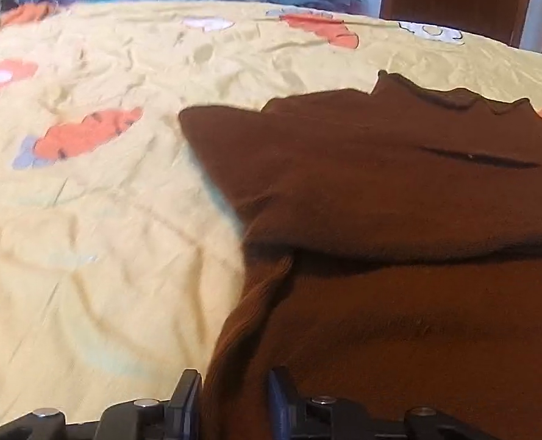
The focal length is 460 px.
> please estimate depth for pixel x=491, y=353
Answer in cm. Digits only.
16.6
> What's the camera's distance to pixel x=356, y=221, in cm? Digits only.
20.9
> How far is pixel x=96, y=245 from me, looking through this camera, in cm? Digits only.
20.5
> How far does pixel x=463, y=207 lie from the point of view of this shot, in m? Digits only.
0.235
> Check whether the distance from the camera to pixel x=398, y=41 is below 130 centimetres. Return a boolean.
true
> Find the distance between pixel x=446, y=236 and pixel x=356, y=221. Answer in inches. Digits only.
1.8
